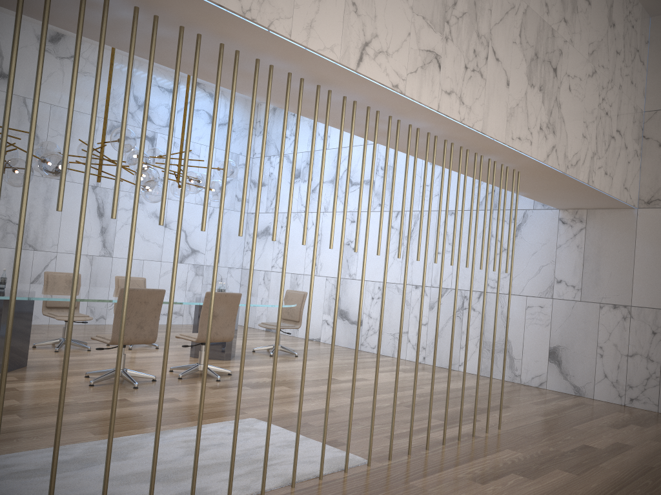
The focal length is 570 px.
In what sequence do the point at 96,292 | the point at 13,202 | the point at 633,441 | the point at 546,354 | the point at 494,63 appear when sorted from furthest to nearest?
the point at 13,202
the point at 546,354
the point at 96,292
the point at 633,441
the point at 494,63

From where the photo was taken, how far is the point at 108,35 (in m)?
3.14

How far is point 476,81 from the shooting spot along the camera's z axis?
431 centimetres

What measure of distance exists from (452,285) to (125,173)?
20.8 ft

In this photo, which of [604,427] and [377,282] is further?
[377,282]

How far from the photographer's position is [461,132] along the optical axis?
4.46 metres

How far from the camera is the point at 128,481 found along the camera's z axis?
129 inches

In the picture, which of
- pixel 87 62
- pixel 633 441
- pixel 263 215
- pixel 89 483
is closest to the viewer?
pixel 89 483

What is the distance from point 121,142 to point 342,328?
8.26 m

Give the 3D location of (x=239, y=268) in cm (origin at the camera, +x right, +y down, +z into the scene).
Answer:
(-203, 47, 1273)

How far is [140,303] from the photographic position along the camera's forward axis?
576 centimetres

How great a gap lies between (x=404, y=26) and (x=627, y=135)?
4.48 meters

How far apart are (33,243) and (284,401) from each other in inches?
243

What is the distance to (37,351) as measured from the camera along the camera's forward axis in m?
7.20

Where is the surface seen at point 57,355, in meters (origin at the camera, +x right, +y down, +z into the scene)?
(-3.37, 1.33, 7.06)

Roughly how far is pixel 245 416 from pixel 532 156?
11.2 feet

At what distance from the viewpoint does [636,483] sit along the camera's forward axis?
13.6 ft

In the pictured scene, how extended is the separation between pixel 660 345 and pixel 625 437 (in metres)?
1.97

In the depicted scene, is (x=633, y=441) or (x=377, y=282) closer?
(x=633, y=441)

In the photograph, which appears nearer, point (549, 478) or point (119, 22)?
point (119, 22)

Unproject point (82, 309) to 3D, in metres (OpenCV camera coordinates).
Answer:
(-4.43, 1.11, 10.24)

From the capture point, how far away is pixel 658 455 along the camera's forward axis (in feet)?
16.3

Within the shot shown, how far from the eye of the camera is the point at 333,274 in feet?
35.5
